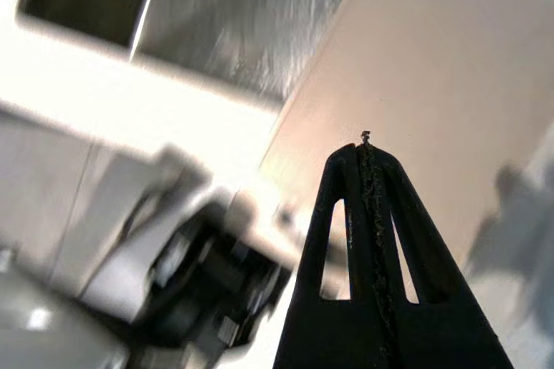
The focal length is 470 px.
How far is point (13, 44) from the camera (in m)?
0.576
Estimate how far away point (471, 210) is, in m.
0.465
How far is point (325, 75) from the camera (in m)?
0.498
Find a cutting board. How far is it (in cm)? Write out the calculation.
Location: (448, 64)
Edge pixels: (323, 43), (530, 155)
Apparent size = sqrt((530 - 323)^2 + (155 - 43)^2) = 235 px
Physical size: about 24.0 cm
Distance from the camera = focal length * physical size / apparent size = 470 * 24.0 / 235 = 48.0 cm
